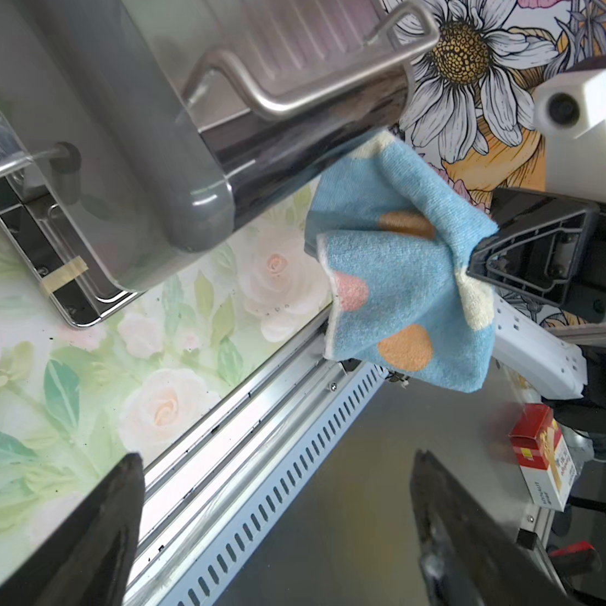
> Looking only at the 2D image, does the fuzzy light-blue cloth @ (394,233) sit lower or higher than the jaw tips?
Higher.
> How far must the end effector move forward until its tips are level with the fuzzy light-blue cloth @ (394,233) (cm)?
Approximately 18.1 cm.
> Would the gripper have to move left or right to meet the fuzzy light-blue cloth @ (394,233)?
right
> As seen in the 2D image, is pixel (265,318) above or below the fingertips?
Above.
